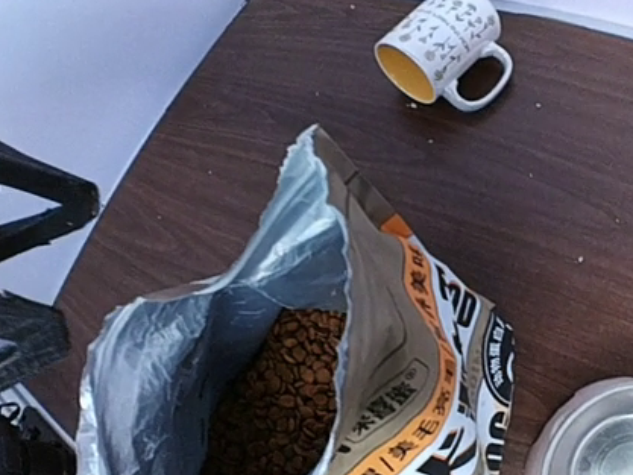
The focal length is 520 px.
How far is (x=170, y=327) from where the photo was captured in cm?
20.0

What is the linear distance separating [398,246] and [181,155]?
0.520 metres

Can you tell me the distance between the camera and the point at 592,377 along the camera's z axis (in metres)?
0.374

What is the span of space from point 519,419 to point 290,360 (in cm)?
22.0

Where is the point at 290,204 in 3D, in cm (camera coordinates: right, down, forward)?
(-1.0, -1.2, 19.2)

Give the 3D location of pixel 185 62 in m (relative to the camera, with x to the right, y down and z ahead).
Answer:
(-0.214, -0.276, 0.780)

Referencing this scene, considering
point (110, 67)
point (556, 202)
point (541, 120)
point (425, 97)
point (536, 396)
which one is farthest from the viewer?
point (110, 67)

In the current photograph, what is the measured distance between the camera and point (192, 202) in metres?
0.623

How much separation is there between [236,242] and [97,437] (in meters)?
0.405

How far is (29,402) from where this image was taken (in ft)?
1.980

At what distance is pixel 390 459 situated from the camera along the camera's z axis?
7.16 inches

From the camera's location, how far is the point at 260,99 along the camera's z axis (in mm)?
656

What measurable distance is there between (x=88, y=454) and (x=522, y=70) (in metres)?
0.544

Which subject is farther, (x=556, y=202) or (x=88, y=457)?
(x=556, y=202)

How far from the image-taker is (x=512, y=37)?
0.548 metres

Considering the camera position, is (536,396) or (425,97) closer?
(536,396)

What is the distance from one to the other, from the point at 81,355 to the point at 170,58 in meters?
0.455

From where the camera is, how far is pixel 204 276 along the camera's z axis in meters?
0.570

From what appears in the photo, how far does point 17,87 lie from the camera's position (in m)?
0.575

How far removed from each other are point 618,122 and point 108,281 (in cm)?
62.5

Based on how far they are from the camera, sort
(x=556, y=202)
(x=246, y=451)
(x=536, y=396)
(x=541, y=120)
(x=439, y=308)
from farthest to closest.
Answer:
(x=541, y=120)
(x=556, y=202)
(x=536, y=396)
(x=246, y=451)
(x=439, y=308)

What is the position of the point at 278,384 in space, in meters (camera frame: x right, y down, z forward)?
(-0.023, 0.084, 0.288)

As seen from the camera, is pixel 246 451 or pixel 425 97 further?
pixel 425 97
